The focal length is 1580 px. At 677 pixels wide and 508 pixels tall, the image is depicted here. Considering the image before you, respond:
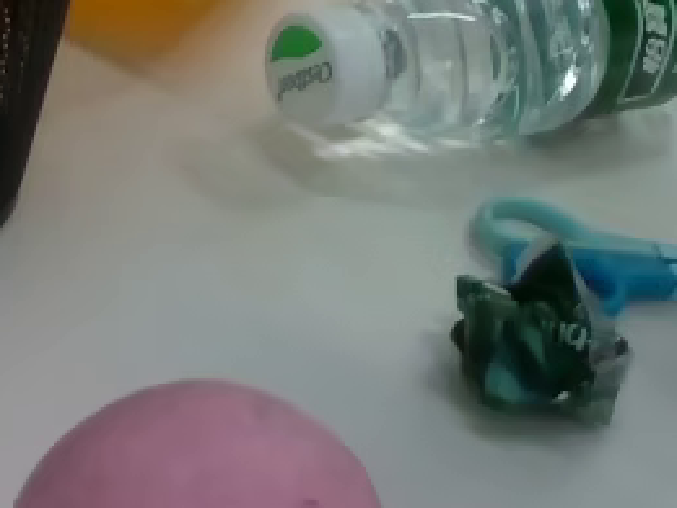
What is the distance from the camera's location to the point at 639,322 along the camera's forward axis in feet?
1.416

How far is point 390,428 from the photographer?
364mm

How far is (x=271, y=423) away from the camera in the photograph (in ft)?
0.841

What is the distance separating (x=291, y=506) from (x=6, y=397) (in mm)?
106

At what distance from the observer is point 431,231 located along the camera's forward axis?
0.433m

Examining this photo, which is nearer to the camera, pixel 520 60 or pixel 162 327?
pixel 162 327

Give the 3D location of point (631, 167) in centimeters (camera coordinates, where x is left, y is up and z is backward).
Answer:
(-9.3, 2.8, -50.0)

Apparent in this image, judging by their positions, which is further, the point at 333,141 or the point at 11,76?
the point at 333,141

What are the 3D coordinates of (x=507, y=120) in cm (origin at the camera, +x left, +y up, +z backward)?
(-4.9, 3.9, -45.4)

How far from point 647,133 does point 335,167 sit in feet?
0.427

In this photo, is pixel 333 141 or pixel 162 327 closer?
pixel 162 327

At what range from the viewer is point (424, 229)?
0.432 m

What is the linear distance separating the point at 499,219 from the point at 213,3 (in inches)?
4.69

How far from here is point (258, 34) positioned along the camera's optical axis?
487 mm

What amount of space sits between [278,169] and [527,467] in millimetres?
113

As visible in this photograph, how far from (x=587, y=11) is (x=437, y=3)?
5.1 centimetres

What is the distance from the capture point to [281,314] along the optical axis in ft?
1.254

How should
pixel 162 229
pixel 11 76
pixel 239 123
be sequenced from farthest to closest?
pixel 239 123 > pixel 162 229 > pixel 11 76

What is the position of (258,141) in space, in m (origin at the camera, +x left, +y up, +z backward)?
(0.023, 0.032, -0.440)

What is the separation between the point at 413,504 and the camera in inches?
13.67

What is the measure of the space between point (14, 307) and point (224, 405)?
4.37 inches

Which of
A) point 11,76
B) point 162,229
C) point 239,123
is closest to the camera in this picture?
point 11,76

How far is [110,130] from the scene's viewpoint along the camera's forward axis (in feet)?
1.375
